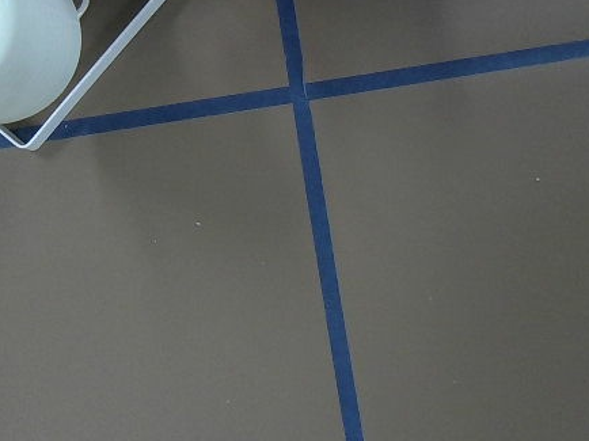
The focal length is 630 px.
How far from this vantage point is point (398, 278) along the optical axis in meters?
0.354

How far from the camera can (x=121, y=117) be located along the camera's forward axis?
346 mm

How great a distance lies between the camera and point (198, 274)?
13.78 inches

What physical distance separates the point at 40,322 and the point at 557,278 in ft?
0.941

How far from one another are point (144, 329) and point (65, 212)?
78 millimetres

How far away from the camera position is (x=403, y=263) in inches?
13.92

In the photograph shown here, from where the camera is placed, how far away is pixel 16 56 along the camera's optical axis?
202mm

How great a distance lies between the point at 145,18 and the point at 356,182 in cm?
14.8

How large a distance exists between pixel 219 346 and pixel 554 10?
10.48 inches

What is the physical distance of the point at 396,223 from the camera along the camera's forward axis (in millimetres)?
353

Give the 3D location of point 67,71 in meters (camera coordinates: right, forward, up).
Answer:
(-0.094, 0.257, 0.062)

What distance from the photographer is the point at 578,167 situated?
356 mm

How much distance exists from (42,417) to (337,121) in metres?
0.229

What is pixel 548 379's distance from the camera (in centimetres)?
35.8

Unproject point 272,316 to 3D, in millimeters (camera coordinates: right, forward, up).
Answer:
(-12, 352, -53)

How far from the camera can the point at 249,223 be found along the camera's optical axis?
350mm

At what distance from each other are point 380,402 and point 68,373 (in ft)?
0.564

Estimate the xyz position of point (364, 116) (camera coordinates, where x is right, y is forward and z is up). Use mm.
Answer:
(39, 351, 58)
